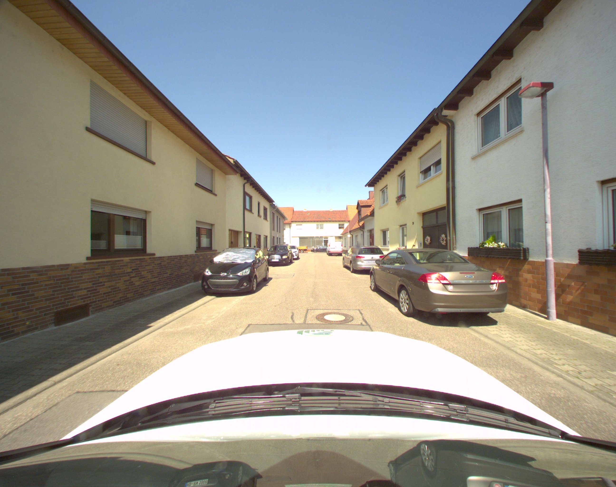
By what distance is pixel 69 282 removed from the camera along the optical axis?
4.63m

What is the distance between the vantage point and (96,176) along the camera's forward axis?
17.2 ft

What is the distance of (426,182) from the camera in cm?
982

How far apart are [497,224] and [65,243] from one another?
10.3 metres

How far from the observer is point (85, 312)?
4970 millimetres

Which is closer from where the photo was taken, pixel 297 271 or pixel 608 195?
pixel 608 195

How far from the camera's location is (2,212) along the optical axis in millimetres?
3649

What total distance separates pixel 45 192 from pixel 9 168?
569mm

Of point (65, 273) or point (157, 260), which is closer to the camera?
point (65, 273)

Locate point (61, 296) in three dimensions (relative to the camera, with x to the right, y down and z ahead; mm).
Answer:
(-4861, 1038, 4463)

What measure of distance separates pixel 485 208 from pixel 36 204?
401 inches

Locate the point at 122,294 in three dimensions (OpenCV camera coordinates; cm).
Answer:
(-485, 132, 588)

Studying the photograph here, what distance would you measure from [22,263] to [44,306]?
854 millimetres

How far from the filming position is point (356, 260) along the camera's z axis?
11878 mm

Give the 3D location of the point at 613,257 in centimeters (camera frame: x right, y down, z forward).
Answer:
(466, 23, 356)

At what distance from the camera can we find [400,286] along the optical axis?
539cm

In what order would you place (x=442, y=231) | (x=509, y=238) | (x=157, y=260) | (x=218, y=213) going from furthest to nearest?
(x=218, y=213) > (x=442, y=231) > (x=157, y=260) > (x=509, y=238)

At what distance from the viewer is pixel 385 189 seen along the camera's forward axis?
1593 centimetres

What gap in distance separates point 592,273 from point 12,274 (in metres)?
9.71

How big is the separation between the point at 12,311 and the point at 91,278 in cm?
138

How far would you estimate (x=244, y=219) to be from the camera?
1599 centimetres

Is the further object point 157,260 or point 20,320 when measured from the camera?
point 157,260

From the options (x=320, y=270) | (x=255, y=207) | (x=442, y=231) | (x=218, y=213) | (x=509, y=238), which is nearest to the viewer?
(x=509, y=238)
